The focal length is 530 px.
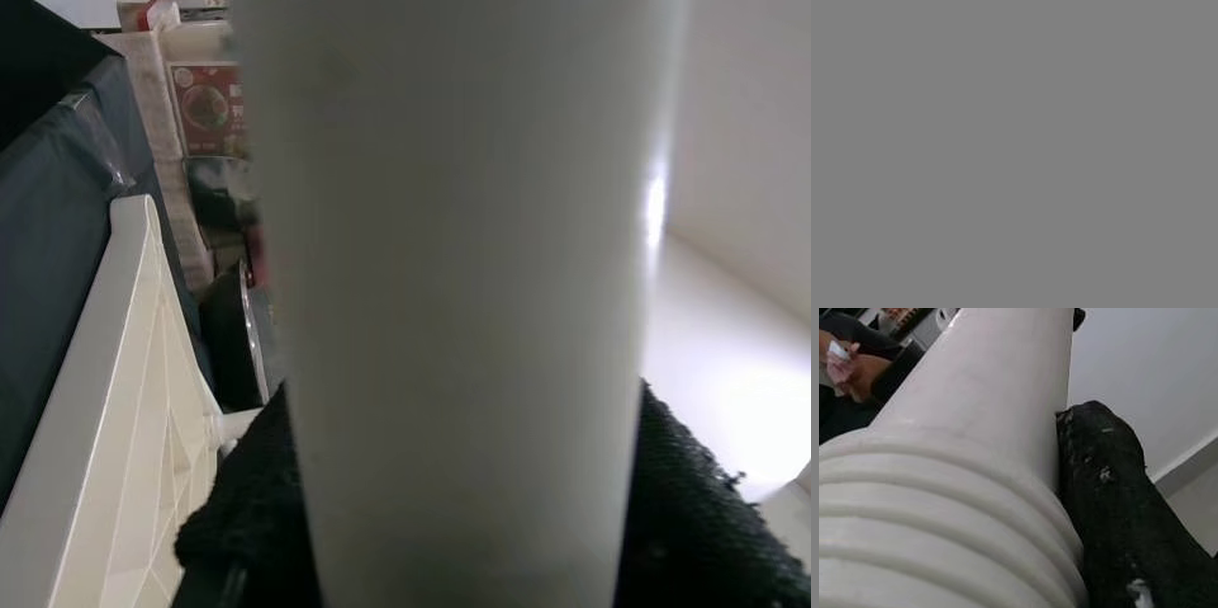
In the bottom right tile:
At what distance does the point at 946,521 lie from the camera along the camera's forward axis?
6.8 cm

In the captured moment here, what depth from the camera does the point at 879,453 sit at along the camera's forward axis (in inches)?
2.93

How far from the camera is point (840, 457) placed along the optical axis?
0.246 ft

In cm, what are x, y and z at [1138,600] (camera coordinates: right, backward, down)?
(1.6, -7.2, 1.8)

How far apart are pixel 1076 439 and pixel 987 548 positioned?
24 millimetres

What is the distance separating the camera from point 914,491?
0.233 ft

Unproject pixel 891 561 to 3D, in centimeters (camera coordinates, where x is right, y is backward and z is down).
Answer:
(-1.5, -6.2, 1.2)

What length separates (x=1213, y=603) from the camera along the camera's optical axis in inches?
2.77

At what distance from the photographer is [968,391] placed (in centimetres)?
8.4

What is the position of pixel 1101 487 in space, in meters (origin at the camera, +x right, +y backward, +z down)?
(0.011, -0.074, 0.004)

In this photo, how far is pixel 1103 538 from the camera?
74 mm

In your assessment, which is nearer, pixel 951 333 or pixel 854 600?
pixel 854 600

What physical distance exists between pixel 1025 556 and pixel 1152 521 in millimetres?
18

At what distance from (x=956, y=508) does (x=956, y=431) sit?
0.012 meters

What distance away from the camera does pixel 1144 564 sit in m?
0.073

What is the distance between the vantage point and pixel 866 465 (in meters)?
0.073

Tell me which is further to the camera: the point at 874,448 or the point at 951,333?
the point at 951,333

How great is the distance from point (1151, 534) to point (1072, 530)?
10 mm
